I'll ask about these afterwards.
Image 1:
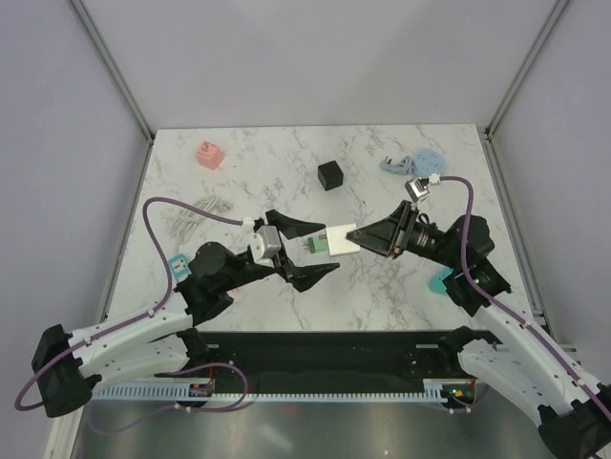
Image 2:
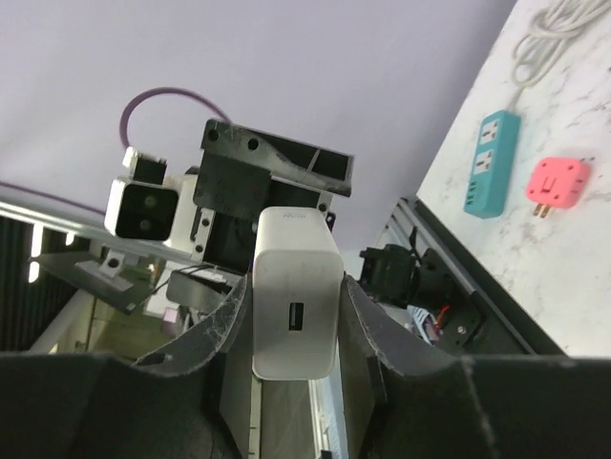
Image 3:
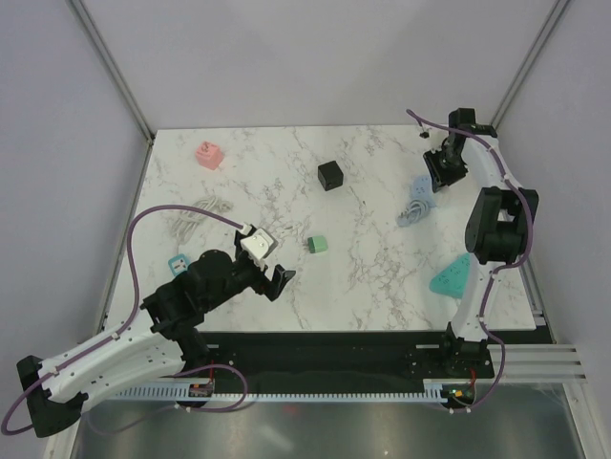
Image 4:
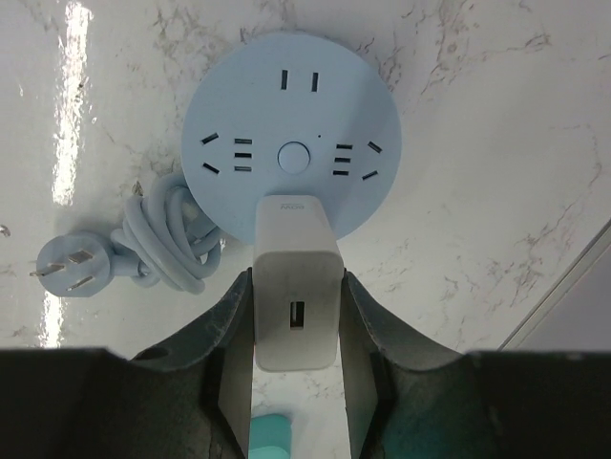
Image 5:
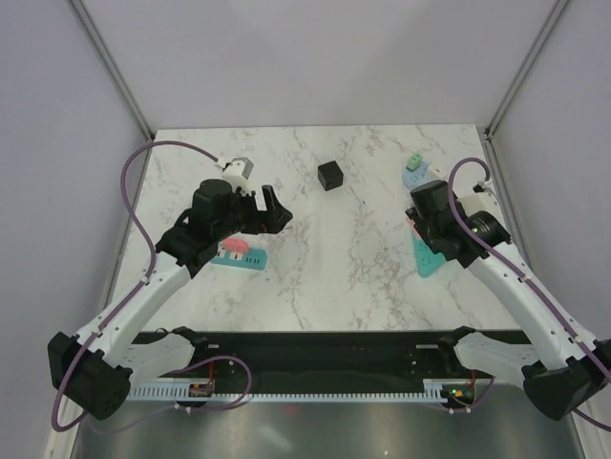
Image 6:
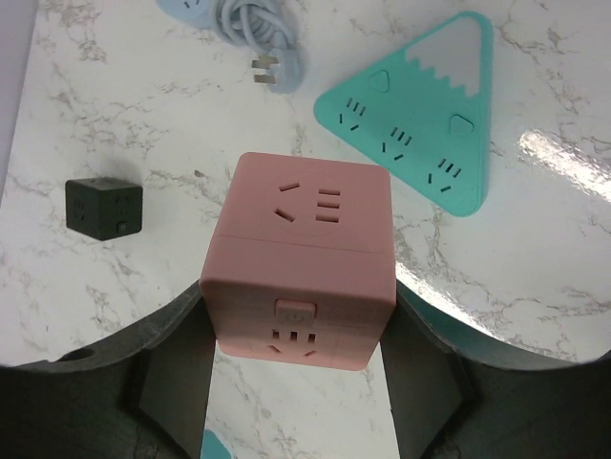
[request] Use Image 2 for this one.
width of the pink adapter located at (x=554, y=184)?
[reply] I'd put it at 6.4 centimeters.
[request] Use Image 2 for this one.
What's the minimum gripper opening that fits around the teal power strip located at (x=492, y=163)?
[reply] Around 5.7 centimeters, I'd say.
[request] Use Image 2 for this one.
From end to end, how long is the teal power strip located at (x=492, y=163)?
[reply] It comes to about 16.4 centimeters.
